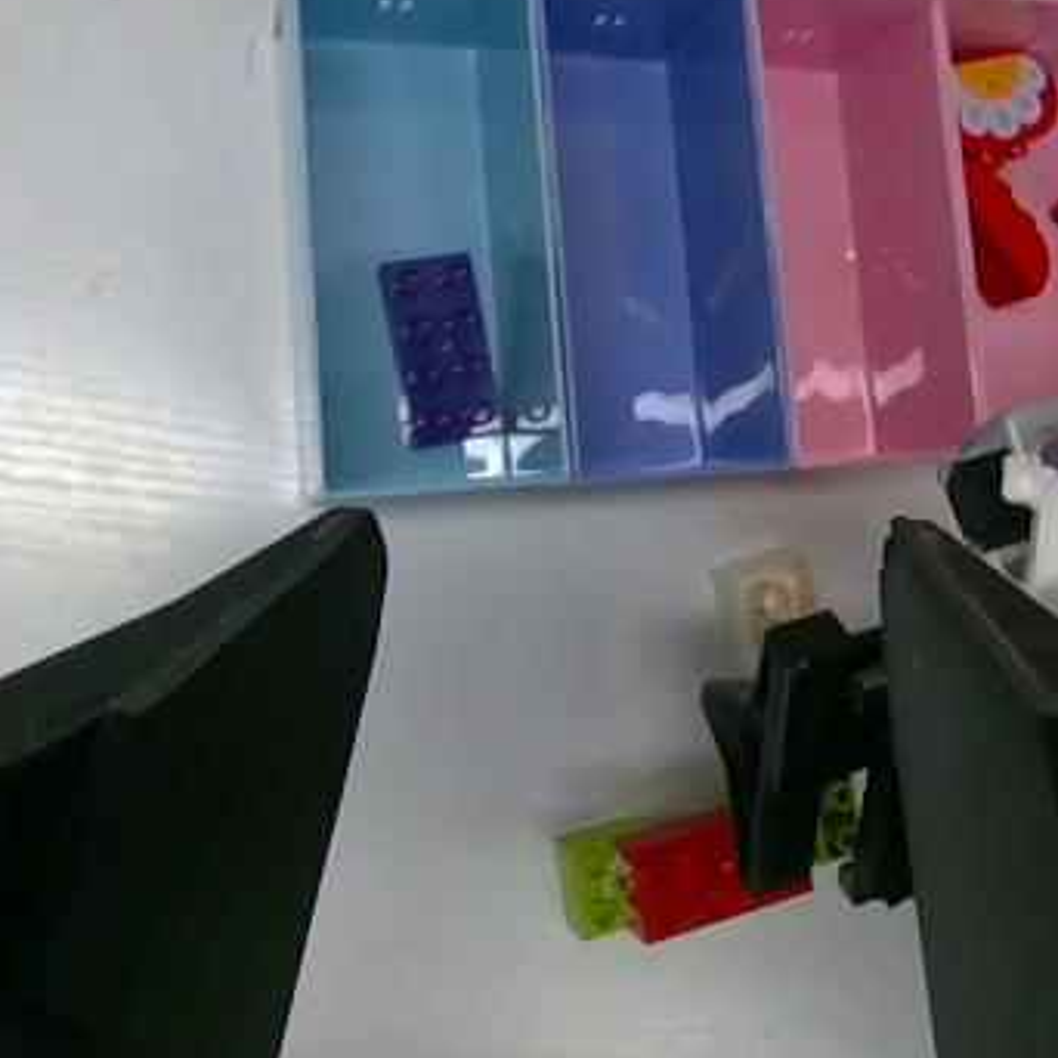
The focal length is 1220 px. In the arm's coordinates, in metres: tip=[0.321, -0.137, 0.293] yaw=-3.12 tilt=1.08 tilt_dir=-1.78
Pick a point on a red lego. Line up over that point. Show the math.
Red lego: pixel (682, 867)
Going straight down, the gripper lands at: (326, 568)
Error right in the picture ≈ 0.114 m
Error up in the picture ≈ -0.097 m
Picture right, in the arm's axes = (cos(yaw), sin(yaw)) = (cos(-3.12), sin(-3.12)) = (-1.000, -0.022)
Picture up, in the arm's axes = (-sin(yaw), cos(yaw)) = (0.022, -1.000)
Move = error right · picture right + error up · picture up = 0.114 · (-1.000, -0.022) + (-0.097) · (0.022, -1.000) = (-0.116, 0.094) m
New position = tip + move = (0.321, -0.137) + (-0.116, 0.094) = (0.205, -0.043) m
Length of the move = √((-0.116)² + 0.094²) = 0.149 m
Already lined up (within 0.02 m)? 0.149 ≥ 0.02, so no
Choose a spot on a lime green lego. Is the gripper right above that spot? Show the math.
Lime green lego: pixel (586, 852)
Going straight down, the gripper lands at: (326, 568)
Error right in the picture ≈ 0.087 m
Error up in the picture ≈ -0.094 m
Picture right, in the arm's axes = (cos(yaw), sin(yaw)) = (cos(-3.12), sin(-3.12)) = (-1.000, -0.022)
Picture up, in the arm's axes = (-sin(yaw), cos(yaw)) = (0.022, -1.000)
Move = error right · picture right + error up · picture up = 0.087 · (-1.000, -0.022) + (-0.094) · (0.022, -1.000) = (-0.089, 0.092) m
New position = tip + move = (0.321, -0.137) + (-0.089, 0.092) = (0.232, -0.045) m
Length of the move = √((-0.089)² + 0.092²) = 0.128 m
Lined up (within 0.02 m)? 0.128 ≥ 0.02, so no
